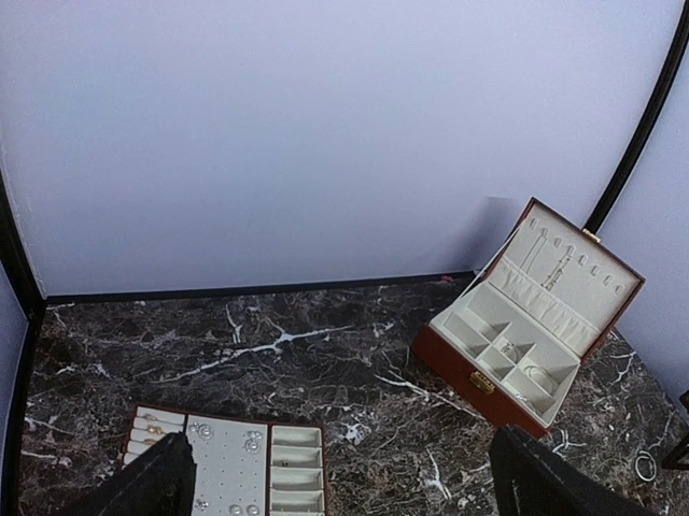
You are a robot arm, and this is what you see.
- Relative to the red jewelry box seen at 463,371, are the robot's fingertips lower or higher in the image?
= lower
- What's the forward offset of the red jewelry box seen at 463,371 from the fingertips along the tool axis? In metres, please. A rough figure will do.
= 0.30
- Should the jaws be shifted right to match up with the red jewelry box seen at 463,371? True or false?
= true
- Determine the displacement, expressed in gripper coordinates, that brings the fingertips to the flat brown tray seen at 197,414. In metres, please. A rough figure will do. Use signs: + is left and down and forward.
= (0.15, 0.21, 0.20)
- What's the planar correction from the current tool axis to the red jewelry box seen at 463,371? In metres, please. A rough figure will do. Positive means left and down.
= (-0.17, 0.24)
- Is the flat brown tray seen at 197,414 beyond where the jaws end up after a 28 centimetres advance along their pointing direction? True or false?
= false
